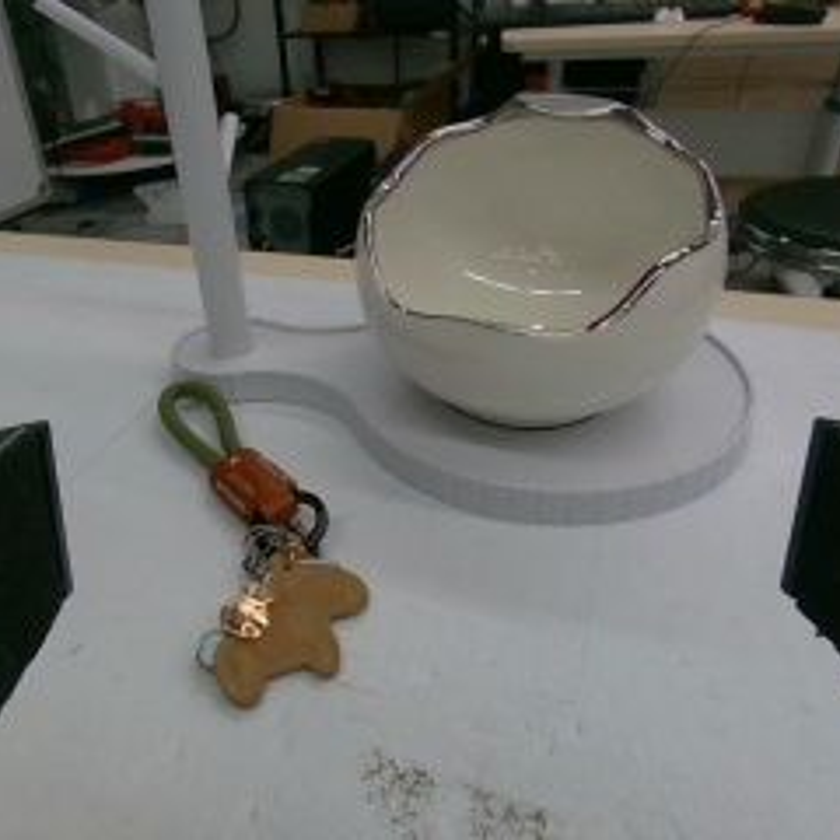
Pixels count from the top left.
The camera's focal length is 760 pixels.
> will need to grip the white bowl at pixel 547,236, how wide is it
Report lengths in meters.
~0.125 m
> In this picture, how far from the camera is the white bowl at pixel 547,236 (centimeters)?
~32.9 cm
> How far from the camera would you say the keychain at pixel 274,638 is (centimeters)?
~22.9 cm
